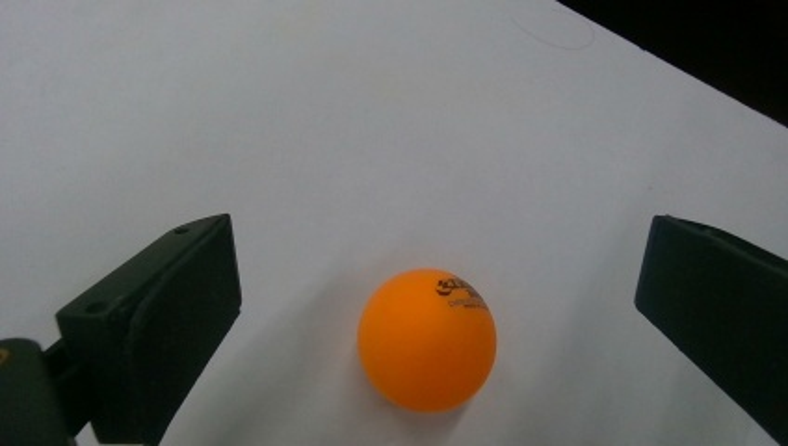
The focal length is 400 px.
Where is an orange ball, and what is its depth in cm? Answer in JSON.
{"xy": [428, 339], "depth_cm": 10.4}
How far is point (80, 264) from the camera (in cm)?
13.0
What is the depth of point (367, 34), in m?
0.21
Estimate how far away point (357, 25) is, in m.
0.21
